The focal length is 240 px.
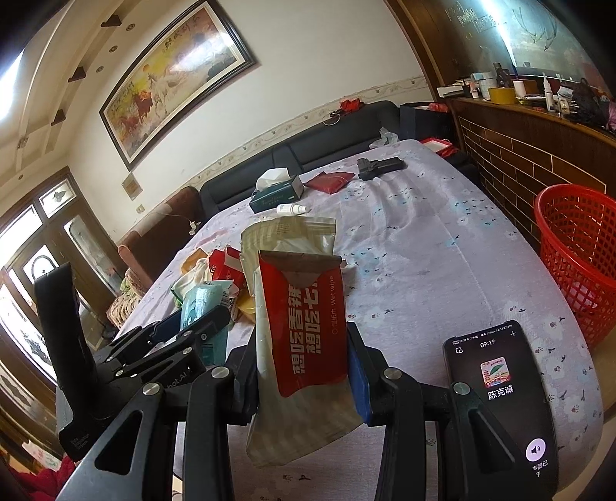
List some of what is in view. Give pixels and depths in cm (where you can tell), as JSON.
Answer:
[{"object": "red-and-beige wet-wipe packet", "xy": [304, 328], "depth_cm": 9.6}, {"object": "red basket", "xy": [578, 254]}, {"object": "lit phone", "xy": [501, 397]}]

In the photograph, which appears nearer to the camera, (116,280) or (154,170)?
(154,170)

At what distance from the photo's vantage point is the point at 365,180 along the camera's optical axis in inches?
20.60

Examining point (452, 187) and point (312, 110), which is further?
point (312, 110)

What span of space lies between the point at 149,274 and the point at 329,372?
1868 millimetres

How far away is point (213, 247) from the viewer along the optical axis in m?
0.645

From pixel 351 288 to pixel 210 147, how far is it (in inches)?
83.55

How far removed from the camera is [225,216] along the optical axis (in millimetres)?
848

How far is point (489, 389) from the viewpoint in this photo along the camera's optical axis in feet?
0.365

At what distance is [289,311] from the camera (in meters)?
0.095

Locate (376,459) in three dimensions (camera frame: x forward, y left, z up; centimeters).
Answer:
(12.1, -5.2, -13.8)

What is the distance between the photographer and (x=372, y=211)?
39.4 cm

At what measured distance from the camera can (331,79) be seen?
1.345m

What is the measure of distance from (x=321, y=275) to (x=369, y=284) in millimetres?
177

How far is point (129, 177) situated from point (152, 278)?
1610 millimetres

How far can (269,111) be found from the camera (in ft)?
5.191

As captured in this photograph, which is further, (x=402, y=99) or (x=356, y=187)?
(x=402, y=99)

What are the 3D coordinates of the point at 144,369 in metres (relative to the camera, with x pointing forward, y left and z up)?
(0.119, 0.105, -0.068)
